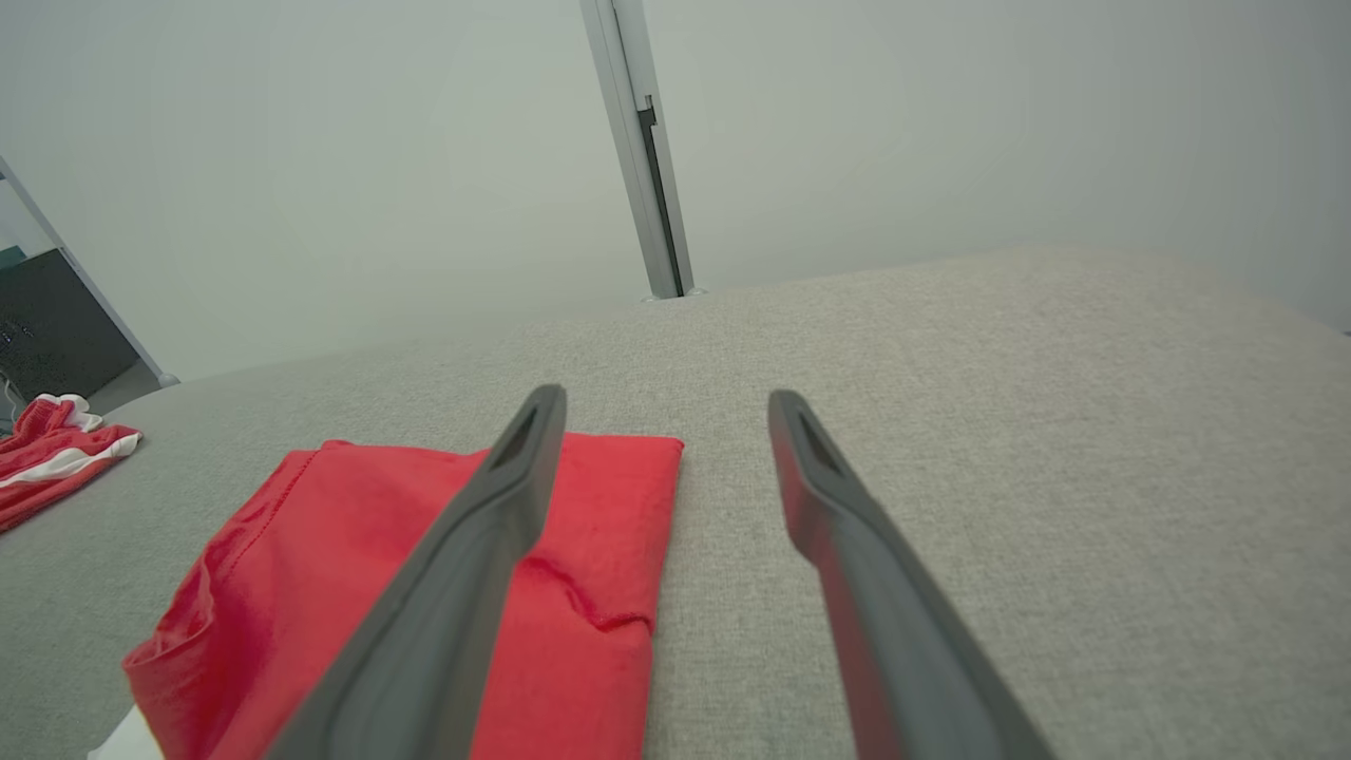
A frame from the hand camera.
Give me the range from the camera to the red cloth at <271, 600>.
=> 20.2 centimetres
